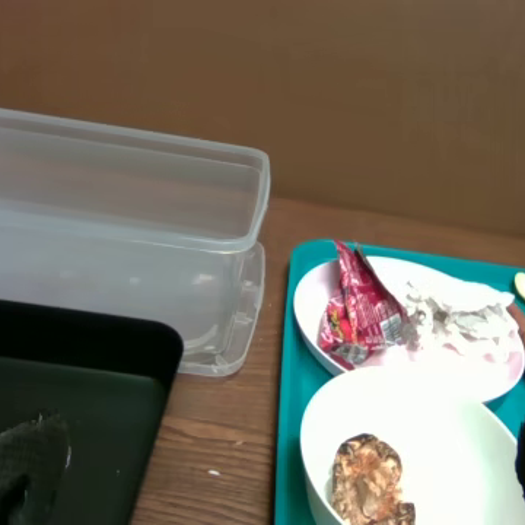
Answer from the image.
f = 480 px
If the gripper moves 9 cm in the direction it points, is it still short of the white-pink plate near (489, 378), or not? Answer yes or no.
yes
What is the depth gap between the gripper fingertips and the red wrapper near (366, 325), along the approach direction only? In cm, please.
about 23.2 cm
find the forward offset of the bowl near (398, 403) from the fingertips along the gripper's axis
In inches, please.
about 5.8 in
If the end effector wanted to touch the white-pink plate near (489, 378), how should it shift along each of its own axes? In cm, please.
right: 14.6 cm, down: 16.0 cm, forward: 20.9 cm
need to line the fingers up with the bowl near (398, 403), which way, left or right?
right
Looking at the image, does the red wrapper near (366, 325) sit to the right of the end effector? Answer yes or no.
yes
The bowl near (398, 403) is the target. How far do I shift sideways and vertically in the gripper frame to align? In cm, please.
right: 6.3 cm, down: 12.8 cm
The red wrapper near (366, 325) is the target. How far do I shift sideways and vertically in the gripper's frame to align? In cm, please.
right: 5.5 cm, down: 12.9 cm
